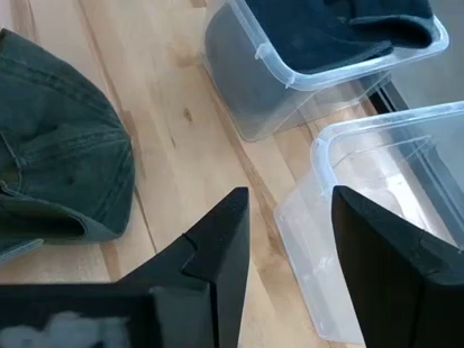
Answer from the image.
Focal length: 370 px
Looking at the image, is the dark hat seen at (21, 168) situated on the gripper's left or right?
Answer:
Left.
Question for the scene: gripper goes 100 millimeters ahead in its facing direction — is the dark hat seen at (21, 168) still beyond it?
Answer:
Yep.
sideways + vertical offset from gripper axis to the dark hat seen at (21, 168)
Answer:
229 millimeters left, 78 millimeters down.
